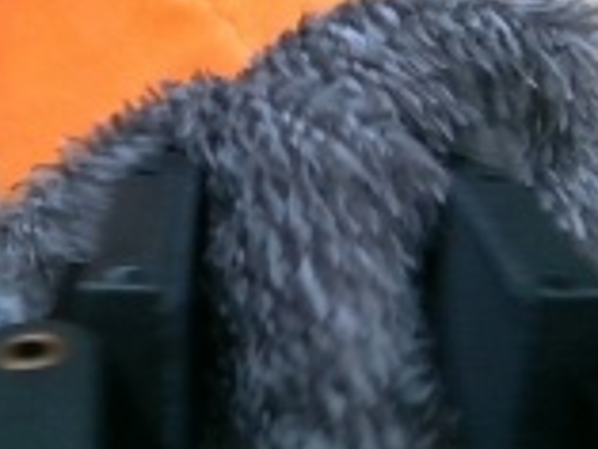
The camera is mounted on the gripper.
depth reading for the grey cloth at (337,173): 85 mm
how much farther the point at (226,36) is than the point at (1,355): 47 mm
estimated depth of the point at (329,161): 85 mm
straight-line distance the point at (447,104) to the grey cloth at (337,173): 18 mm
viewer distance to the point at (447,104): 94 mm
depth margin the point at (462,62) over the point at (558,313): 24 mm
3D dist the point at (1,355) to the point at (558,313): 45 mm
